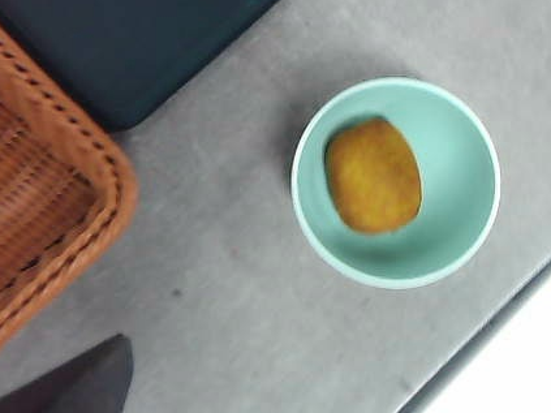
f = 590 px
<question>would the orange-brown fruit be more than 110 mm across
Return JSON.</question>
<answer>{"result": false}</answer>
